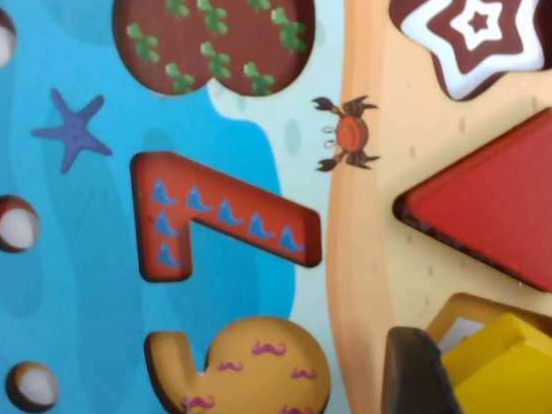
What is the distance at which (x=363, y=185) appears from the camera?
4.90 inches

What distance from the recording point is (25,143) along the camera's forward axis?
129 millimetres

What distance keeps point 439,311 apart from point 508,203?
2.7cm

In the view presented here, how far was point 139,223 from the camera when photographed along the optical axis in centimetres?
13.0

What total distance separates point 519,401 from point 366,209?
0.046m

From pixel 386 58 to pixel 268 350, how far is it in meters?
0.067

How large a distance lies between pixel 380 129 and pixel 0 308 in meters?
0.091

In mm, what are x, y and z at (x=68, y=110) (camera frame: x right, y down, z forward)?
(-43, -20, 128)

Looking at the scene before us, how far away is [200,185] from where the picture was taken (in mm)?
128

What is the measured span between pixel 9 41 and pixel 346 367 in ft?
0.324

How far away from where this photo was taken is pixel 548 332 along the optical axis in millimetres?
126

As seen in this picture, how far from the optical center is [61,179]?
13.0cm

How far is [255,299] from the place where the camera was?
130 millimetres

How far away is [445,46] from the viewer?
12.1 cm

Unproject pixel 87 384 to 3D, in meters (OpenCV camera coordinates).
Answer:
(-0.042, 0.039, 0.135)

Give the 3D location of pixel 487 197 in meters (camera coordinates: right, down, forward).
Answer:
(0.041, -0.002, 0.117)

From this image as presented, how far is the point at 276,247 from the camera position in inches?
5.04
